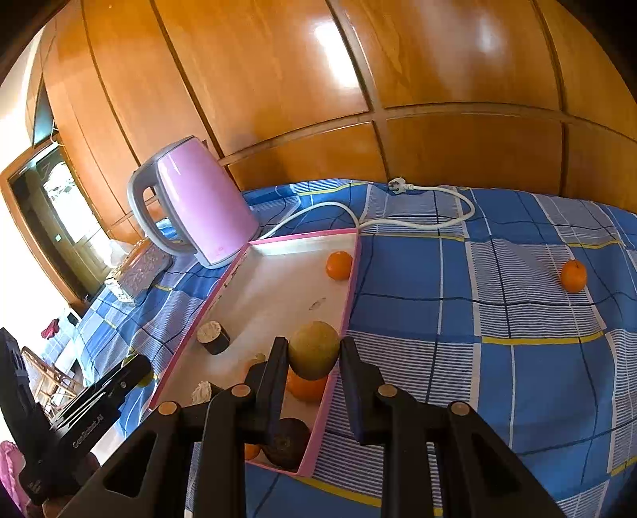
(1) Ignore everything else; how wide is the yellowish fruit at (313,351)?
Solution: 2.4 cm
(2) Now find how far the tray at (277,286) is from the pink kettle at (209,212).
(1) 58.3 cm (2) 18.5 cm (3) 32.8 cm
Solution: (2) 18.5 cm
